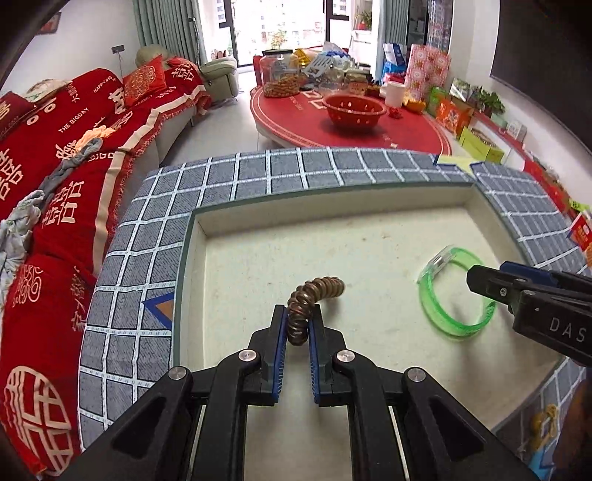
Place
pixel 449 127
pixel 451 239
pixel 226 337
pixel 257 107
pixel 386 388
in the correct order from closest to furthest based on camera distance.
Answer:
pixel 386 388, pixel 226 337, pixel 451 239, pixel 257 107, pixel 449 127

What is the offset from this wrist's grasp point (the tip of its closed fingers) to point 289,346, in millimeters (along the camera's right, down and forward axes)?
(-6, 25, 8)

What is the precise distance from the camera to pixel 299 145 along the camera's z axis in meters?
0.51

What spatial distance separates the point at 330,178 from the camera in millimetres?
245

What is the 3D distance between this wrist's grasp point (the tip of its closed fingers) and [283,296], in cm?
3.2

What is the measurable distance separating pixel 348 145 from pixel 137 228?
1.601ft

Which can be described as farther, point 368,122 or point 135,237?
point 368,122

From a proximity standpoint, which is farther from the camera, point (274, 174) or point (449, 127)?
point (449, 127)

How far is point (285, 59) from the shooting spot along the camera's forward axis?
78.9cm

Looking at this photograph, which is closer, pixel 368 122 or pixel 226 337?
pixel 226 337

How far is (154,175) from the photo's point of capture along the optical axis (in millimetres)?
264

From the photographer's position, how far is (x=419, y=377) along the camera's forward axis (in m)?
0.06

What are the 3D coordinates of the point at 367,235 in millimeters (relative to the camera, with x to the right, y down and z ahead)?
(59, -16, 190)

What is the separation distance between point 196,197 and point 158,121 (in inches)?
44.75

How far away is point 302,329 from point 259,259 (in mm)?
86

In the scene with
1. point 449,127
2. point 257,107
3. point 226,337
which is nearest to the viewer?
point 226,337

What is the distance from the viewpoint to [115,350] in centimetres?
13.5

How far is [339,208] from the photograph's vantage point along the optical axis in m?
0.19

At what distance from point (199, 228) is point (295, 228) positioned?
0.08 meters

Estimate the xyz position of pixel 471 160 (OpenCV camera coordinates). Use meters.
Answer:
(0.293, -0.157, 0.282)

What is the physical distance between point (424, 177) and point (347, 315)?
0.694 feet

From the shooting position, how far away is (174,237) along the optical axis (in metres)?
0.20

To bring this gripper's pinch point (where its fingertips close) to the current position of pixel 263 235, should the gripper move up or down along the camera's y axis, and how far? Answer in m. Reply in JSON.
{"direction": "up", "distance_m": 0.050}

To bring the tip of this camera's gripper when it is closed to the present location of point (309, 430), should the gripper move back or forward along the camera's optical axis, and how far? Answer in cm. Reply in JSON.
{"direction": "back", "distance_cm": 2.2}

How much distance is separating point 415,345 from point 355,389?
0.335ft

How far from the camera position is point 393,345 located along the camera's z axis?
136 mm

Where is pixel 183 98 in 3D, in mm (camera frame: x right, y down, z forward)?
(-801, -1079, 1170)
